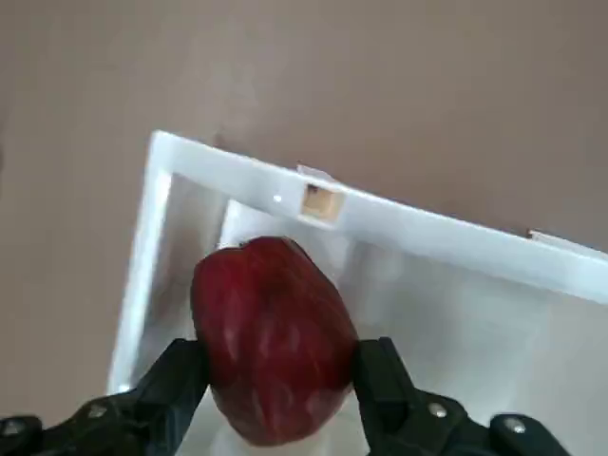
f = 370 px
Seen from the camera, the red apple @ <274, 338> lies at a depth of 119 mm.
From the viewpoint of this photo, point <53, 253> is 204 mm away.
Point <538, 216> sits 205 mm from the camera.
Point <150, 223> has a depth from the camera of 140 mm.
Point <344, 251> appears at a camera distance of 206 mm.
